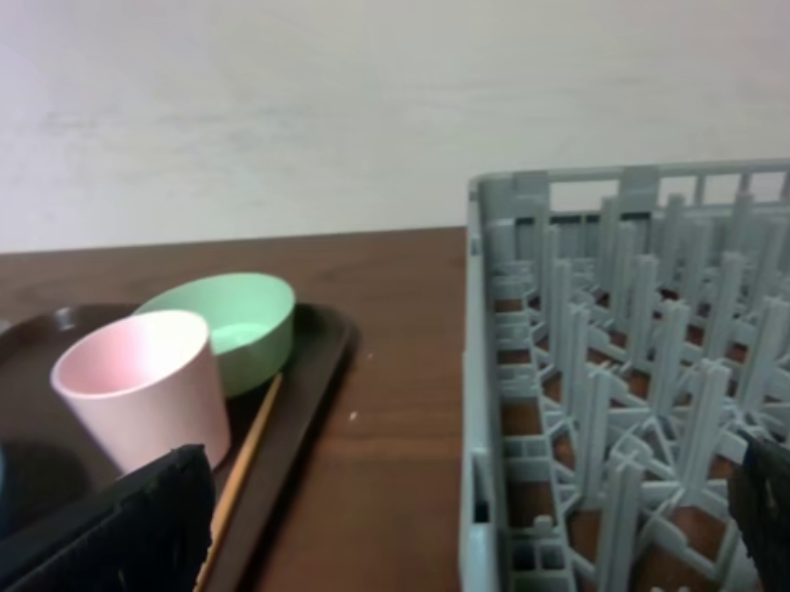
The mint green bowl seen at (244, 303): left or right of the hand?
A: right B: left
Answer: B
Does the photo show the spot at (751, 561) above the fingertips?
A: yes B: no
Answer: B
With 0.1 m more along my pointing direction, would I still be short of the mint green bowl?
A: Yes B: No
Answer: A
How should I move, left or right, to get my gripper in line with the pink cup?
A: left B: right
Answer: A
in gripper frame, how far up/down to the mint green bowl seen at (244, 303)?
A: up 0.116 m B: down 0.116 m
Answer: B
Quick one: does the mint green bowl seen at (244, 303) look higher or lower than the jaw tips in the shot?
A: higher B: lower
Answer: A
